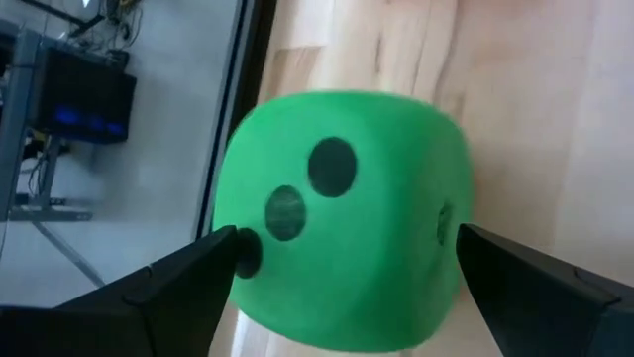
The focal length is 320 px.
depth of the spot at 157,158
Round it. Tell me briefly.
Around 185 cm.
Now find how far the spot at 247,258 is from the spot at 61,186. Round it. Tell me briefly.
About 336 cm apart.
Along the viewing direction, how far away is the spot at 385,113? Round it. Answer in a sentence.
Its depth is about 9 cm.
